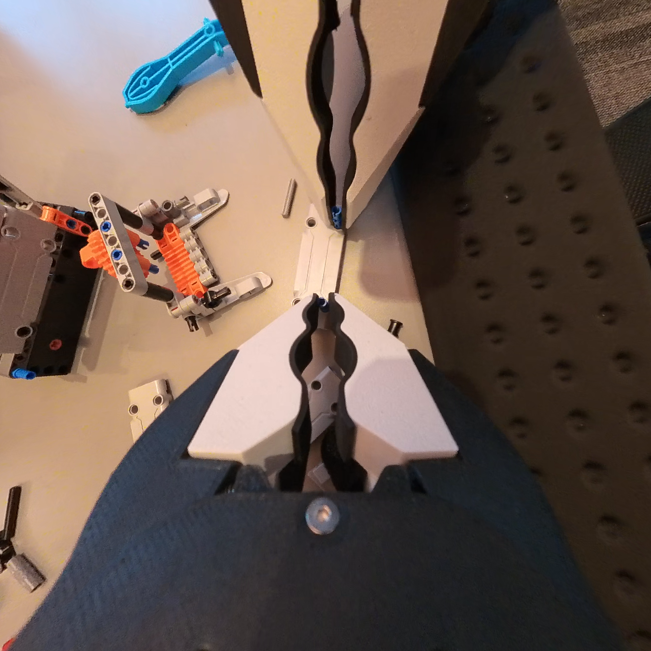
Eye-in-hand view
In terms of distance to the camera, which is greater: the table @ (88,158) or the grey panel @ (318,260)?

the table

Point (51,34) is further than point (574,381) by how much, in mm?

approximately 91 millimetres

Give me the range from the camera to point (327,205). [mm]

approximately 137 millimetres

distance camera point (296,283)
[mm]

approximately 160 millimetres

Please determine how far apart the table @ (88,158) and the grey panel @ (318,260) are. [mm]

approximately 189 millimetres

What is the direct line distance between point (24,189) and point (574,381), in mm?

approximately 365 millimetres

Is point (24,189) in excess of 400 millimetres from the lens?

no

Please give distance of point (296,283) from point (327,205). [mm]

approximately 46 millimetres

